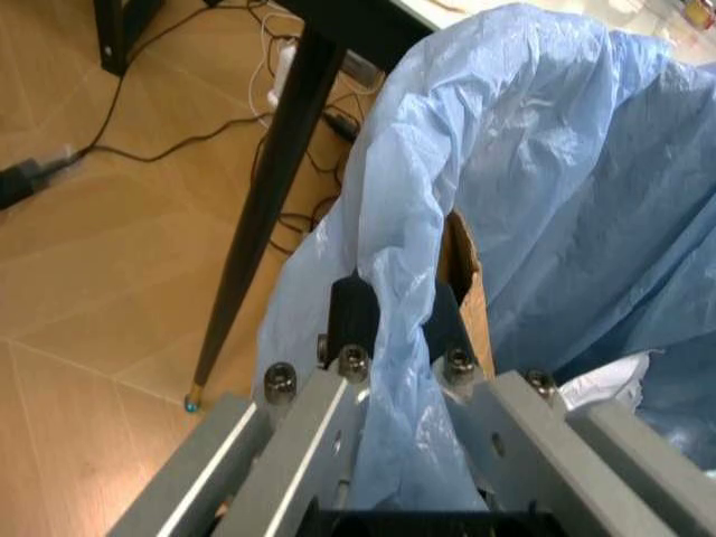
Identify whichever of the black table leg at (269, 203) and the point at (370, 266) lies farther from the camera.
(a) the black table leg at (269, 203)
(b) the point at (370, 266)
a
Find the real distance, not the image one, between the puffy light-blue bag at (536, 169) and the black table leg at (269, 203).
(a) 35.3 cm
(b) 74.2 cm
a
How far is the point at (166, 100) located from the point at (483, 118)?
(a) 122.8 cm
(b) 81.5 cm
a
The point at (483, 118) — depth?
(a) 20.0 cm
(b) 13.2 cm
b
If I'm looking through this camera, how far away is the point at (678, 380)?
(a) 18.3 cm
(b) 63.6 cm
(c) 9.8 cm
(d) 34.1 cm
a
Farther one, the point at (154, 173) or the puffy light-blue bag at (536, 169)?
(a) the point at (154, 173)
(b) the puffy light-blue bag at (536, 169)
a
